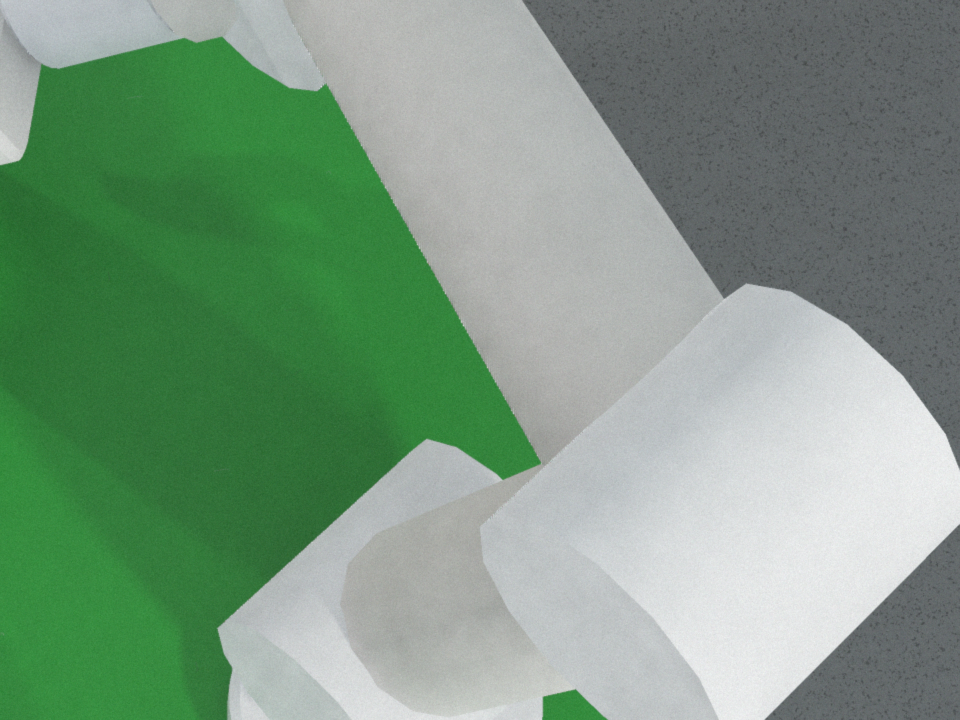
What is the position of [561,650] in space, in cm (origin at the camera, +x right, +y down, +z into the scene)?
(2.4, 8.6, 100.4)

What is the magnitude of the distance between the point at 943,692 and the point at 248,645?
1.094 metres

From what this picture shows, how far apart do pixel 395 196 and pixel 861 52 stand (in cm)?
136.6

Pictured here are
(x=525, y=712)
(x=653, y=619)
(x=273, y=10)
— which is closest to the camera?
(x=653, y=619)

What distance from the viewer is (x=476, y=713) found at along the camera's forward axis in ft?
4.131

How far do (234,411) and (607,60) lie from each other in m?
1.033

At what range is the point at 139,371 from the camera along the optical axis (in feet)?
4.752

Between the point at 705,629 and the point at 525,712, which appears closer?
the point at 705,629

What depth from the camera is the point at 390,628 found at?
1.184 metres

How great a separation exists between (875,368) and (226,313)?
54.5 cm

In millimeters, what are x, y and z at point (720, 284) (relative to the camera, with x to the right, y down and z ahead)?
(167, -53, 2374)

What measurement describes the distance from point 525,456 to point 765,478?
0.507 m

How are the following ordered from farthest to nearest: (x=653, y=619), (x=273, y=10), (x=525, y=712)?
(x=525, y=712) → (x=273, y=10) → (x=653, y=619)

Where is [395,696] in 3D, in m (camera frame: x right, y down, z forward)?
(-0.030, 0.121, 1.228)

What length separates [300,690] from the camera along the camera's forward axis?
1.250 meters

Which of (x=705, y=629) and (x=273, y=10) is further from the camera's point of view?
(x=273, y=10)

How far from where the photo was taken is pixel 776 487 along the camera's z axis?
948mm

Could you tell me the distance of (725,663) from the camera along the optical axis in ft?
3.082

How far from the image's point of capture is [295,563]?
126.7cm

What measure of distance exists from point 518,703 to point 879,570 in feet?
1.385

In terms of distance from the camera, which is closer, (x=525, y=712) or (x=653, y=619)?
(x=653, y=619)

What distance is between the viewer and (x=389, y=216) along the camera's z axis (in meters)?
1.489

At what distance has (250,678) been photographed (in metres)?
1.292
